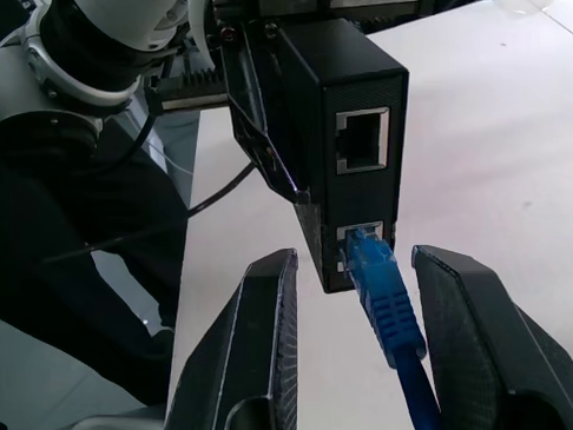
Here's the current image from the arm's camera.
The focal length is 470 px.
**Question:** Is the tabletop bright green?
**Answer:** No, the tabletop is white or pale, not bright green.

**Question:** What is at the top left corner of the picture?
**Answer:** Part of a white and black robot arm

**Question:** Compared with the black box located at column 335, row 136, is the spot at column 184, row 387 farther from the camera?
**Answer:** No

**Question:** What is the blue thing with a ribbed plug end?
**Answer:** A network cable

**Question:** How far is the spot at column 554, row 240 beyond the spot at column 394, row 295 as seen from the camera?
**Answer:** 0.190 m

